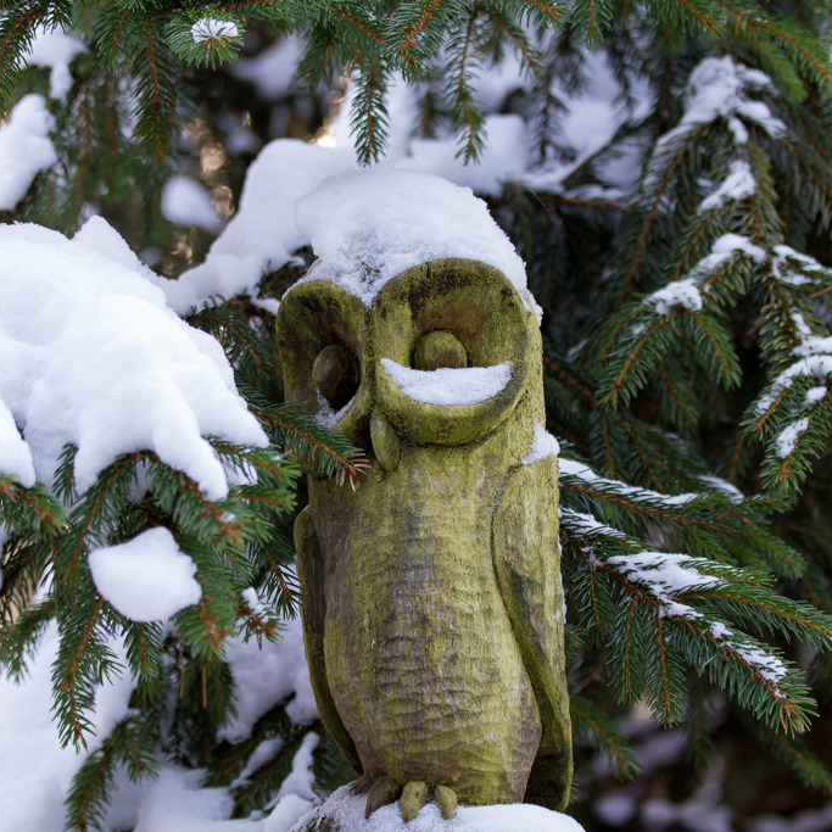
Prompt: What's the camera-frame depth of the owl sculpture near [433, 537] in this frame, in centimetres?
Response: 73.6 cm

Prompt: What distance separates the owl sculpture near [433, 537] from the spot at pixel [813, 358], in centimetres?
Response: 43.5 cm

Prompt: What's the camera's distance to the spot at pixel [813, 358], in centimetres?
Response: 95.1 cm

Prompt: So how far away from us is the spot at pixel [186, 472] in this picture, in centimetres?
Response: 65.3 cm

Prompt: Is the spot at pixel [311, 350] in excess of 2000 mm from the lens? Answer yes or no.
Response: no

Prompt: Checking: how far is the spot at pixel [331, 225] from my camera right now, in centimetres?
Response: 83.7 cm

